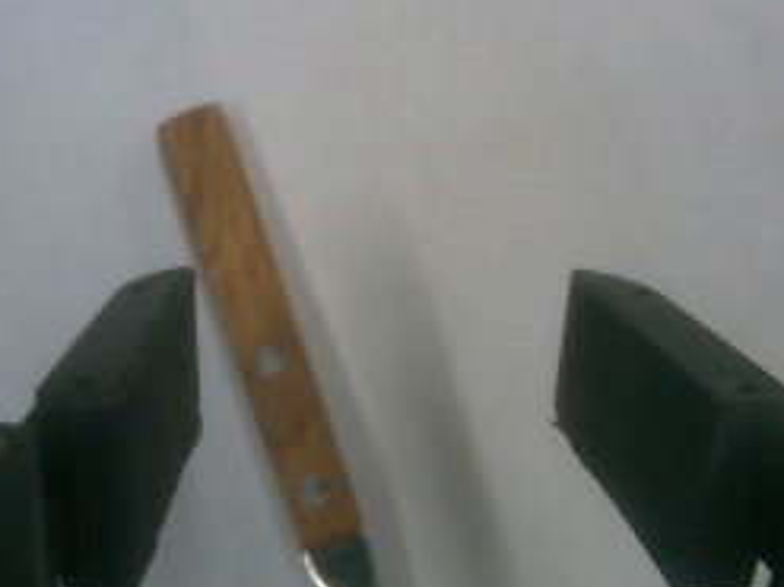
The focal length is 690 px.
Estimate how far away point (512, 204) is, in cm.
15.9
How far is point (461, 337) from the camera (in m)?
0.154
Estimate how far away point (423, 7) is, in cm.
16.9
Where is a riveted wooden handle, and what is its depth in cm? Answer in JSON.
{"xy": [207, 172], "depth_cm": 15.4}
